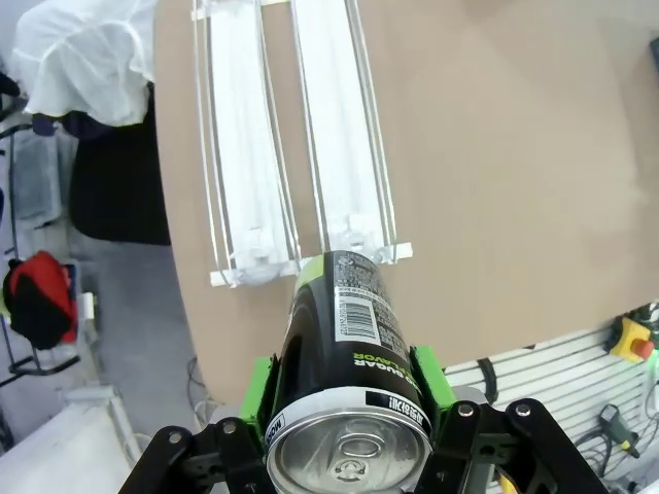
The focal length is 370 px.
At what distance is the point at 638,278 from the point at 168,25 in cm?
81.1

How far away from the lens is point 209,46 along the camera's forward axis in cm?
42.0

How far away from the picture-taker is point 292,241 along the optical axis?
1.456 feet

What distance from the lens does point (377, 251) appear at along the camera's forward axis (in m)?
0.440

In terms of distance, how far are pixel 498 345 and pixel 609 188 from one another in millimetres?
292

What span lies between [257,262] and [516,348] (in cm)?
36.5

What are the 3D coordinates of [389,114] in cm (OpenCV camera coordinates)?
(7.3, -17.0, 43.5)

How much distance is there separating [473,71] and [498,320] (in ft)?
1.094

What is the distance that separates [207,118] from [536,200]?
441mm

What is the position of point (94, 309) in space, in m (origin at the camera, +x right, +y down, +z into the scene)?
(-0.985, 0.235, 1.338)

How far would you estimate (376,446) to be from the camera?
0.096 m

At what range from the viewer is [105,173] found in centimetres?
91.7

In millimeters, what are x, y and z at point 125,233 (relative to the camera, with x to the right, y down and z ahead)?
(-575, -56, 942)

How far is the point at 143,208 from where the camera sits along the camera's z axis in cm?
93.3

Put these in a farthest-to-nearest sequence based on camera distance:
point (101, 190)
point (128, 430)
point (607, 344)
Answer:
point (128, 430), point (101, 190), point (607, 344)

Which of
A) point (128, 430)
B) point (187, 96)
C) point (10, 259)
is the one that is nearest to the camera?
point (187, 96)

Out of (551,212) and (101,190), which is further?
(101,190)

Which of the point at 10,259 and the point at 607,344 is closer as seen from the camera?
the point at 607,344

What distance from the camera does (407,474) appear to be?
101 mm

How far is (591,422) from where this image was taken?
62.1cm

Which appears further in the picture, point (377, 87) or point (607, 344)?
point (607, 344)

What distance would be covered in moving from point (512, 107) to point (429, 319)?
0.304 m

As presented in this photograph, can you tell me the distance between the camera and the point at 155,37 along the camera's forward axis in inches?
16.63
